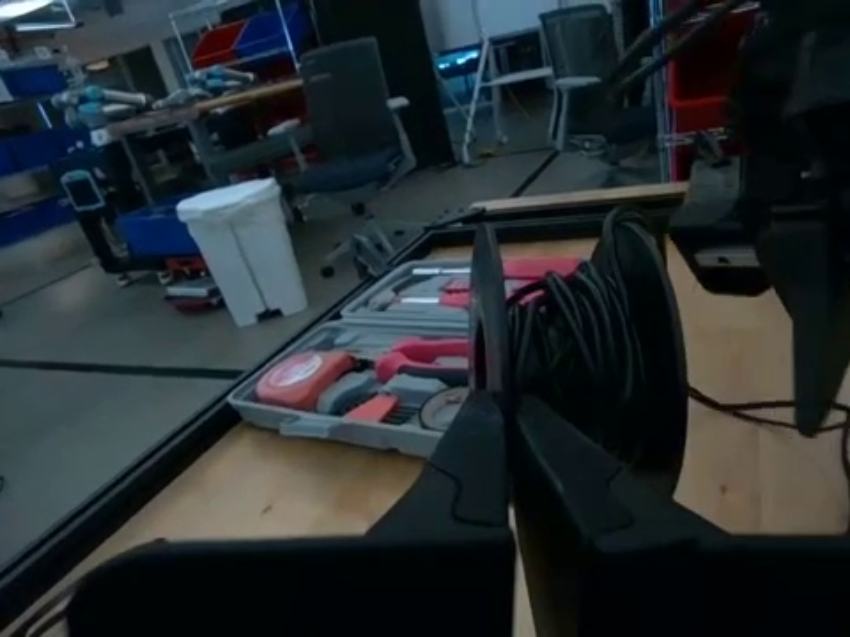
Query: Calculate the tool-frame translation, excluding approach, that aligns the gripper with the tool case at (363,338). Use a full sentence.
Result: The alignment correction needed for the tool case at (363,338) in the tool frame is 93 mm to the left and 111 mm down.
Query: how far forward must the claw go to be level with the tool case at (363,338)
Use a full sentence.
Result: In the gripper's forward direction, the gap from the tips to the tool case at (363,338) measures 324 mm.
